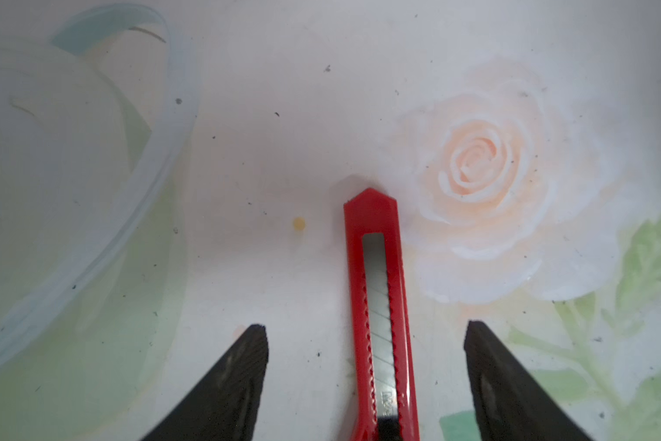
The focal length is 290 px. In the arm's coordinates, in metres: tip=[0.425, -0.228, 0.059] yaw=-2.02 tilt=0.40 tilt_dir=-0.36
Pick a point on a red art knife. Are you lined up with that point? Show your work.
Red art knife: pixel (388, 416)
Going straight down, the gripper lands at: (373, 287)
Error right in the image ≈ 0.007 m
Error up in the image ≈ -0.056 m
Image right, in the arm's axes = (cos(yaw), sin(yaw)) = (cos(-2.02), sin(-2.02)) = (-0.434, -0.901)
Image up, in the arm's axes = (-sin(yaw), cos(yaw)) = (0.901, -0.434)
Move = error right · image right + error up · image up = 0.007 · (-0.434, -0.901) + (-0.056) · (0.901, -0.434) = (-0.053, 0.018) m
Target = tip + move = (0.425, -0.228) + (-0.053, 0.018) = (0.372, -0.210) m
Length of the move = √((-0.053)² + 0.018²) = 0.056 m
Lined up (within 0.02 m)? 0.056 ≥ 0.02, so no
